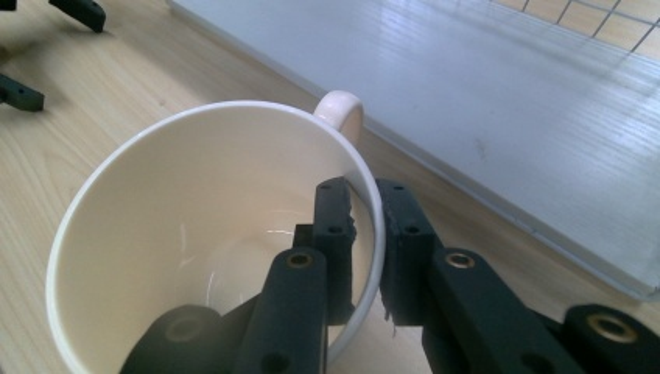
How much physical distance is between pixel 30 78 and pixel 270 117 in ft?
0.873

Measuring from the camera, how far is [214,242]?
6.79 inches

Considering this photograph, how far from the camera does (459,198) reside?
0.627 ft

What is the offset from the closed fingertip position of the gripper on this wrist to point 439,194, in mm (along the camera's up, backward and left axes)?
(2, -81, -54)

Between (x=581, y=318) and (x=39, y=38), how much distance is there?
0.410 meters

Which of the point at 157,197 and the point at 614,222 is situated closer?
the point at 157,197

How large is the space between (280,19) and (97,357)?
0.252m

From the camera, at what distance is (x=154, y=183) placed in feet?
0.420

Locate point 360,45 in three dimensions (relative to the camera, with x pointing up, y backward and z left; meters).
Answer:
(0.101, -0.242, -0.022)

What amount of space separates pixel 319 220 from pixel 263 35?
0.218m

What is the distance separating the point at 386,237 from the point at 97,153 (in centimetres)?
22.3

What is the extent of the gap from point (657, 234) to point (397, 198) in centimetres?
15.4

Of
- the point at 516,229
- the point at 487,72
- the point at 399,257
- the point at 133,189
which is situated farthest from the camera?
the point at 487,72

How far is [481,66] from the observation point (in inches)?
8.83

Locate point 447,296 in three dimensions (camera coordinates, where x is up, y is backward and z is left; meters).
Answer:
(-0.020, -0.062, -0.022)

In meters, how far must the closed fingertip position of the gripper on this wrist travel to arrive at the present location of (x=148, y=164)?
0.076

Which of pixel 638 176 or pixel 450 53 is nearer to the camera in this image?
pixel 638 176

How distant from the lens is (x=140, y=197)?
0.403 ft

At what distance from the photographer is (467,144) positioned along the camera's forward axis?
192 mm

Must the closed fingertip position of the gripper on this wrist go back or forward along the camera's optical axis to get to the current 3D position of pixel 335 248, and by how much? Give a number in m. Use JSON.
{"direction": "back", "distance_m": 0.036}

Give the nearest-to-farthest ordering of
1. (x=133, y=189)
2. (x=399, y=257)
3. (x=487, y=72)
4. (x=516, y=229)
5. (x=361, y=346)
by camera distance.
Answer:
(x=399, y=257) → (x=133, y=189) → (x=361, y=346) → (x=516, y=229) → (x=487, y=72)

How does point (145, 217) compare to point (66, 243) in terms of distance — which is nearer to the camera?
point (66, 243)

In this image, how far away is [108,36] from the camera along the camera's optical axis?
294mm

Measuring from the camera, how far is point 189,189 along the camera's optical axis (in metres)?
0.148

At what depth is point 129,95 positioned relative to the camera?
0.253 metres

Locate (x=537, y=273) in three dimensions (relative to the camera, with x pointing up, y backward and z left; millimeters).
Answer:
(-44, -169, -105)

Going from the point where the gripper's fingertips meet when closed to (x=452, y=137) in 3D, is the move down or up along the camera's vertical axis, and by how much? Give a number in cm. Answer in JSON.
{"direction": "up", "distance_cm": 3.5}
